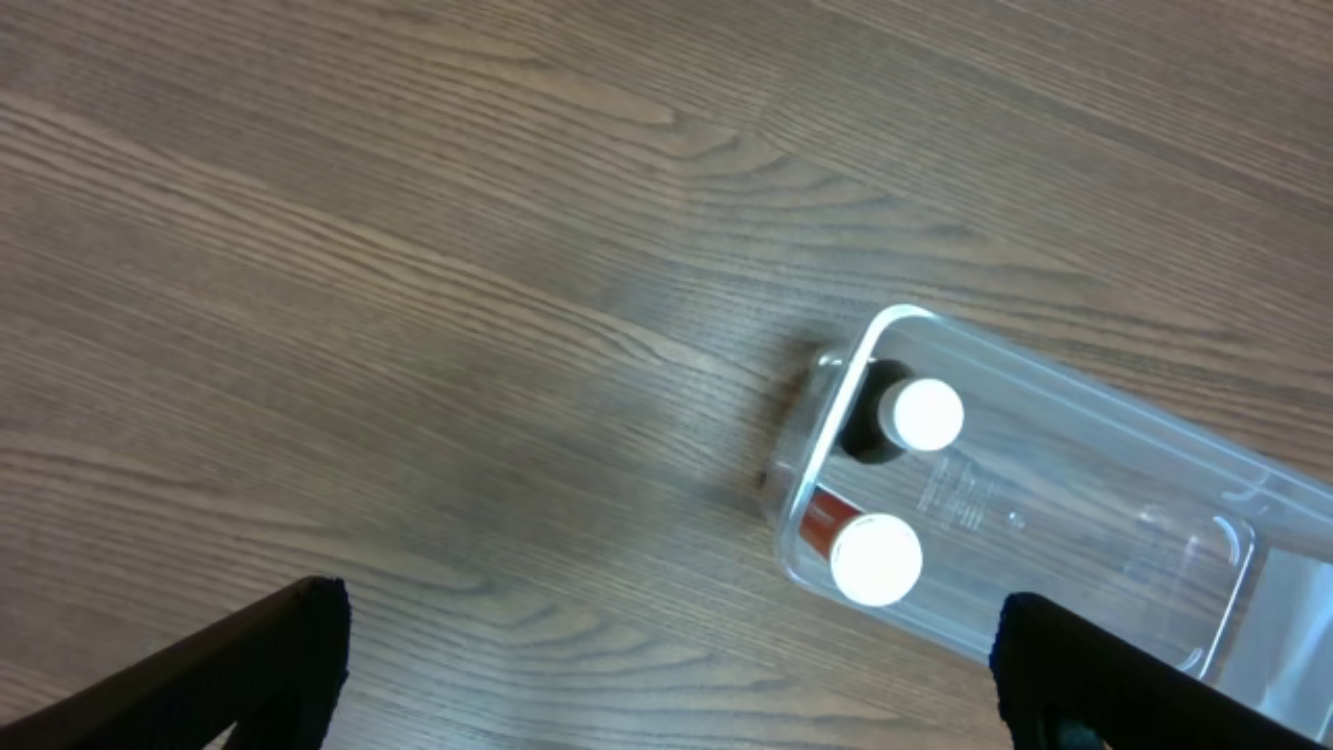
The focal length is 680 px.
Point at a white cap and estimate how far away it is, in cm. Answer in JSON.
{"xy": [877, 544], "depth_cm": 24.6}
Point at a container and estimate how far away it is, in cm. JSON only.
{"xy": [984, 492], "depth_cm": 39.7}
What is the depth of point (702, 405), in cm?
38.3
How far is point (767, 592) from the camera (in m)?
0.386
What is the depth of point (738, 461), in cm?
38.5
